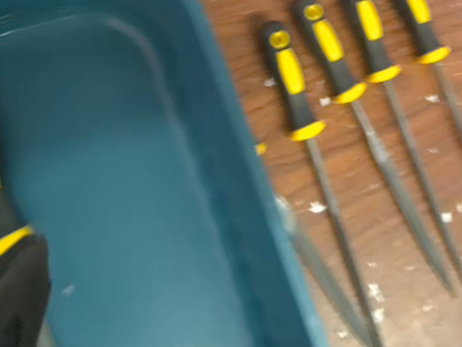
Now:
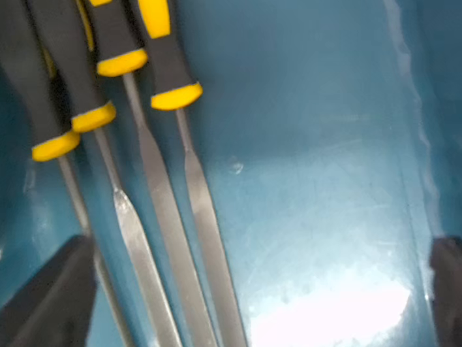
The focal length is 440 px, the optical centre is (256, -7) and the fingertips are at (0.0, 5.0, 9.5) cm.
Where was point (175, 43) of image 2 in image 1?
[3, 196]
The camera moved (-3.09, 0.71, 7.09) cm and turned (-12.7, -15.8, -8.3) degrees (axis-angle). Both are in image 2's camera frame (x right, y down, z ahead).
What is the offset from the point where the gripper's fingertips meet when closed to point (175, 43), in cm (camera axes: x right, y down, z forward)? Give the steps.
Match in image 1: (3, 196)
Lens distortion: small
With the camera's turn undone = (3, 196) rotated by (12.7, 15.8, 8.3) degrees = (140, 48)
Parallax in x = 140 - 175 = -35 px
Pixels from centre = 140 - 256 = -116 px
Depth = (focal length * move right - pixels from centre * move ahead) / parallax = (440 * (-3.09) - (-116) * 7.09) / (-35) = (-1359.6 - (-822.44)) / (-35) = -537.16 / (-35) = 15.3 cm
Right of the camera: about -2.8 cm
Down from the camera: about 1.6 cm
Offset = (right, down, depth) - fingertips = (-2.8, 1.6, 15.3) - (0.0, 5.0, 9.5) = (-2.8, -3.4, 5.8) cm
If I closed now, would that point be between the fingertips? no
